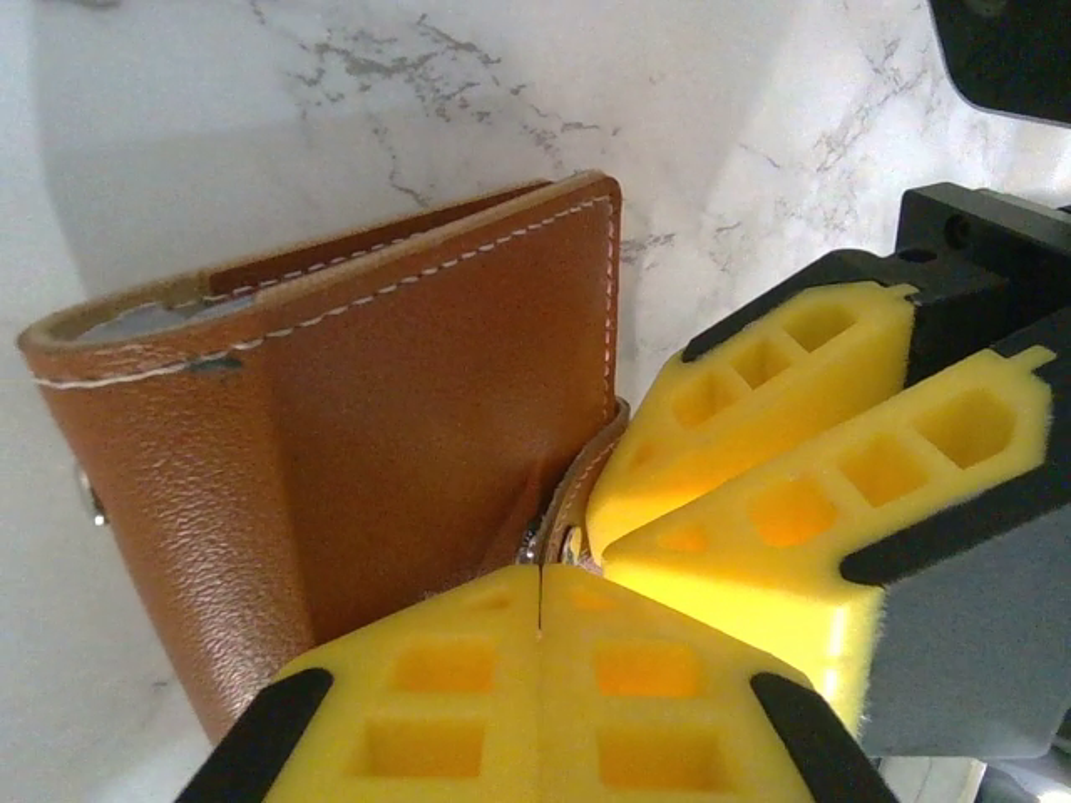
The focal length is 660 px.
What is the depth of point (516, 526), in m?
0.094
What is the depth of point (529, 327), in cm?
8.7
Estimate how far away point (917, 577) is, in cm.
7.3
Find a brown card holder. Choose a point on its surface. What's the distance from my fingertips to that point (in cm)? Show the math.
Where the fingertips would meet: pixel (539, 602), depth: about 9.5 cm
Brown card holder: pixel (318, 434), depth: about 6.2 cm
Forward = object depth - fingertip depth = 6.2 - 9.5 = -3.3 cm
Right of the fingertips: about -2.1 cm
Down from the fingertips: about -2.6 cm
Straight-line distance = sqrt(forward^2 + right^2 + down^2) = sqrt((-3.3)^2 + (-2.1)^2 + (-2.6)^2) = 4.7 cm
